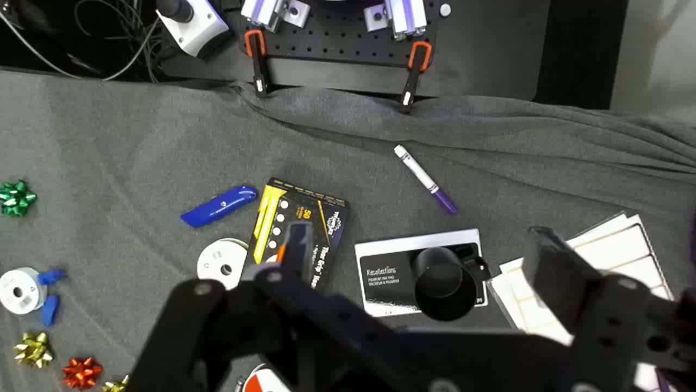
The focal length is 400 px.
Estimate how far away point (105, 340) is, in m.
0.741
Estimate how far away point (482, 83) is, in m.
0.629
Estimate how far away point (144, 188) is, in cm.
70.1
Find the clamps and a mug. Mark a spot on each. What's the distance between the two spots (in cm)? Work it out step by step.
Clamps: pixel (412, 82), depth: about 60.6 cm
Mug: pixel (443, 280), depth: about 60.3 cm
Difference in the image plane: about 30.4 cm
Depth difference = 60.6 - 60.3 = 0.3 cm
Total distance = sqrt(difference in the image plane^2 + depth difference^2) = sqrt(30.4^2 + 0.3^2) = 30.4 cm
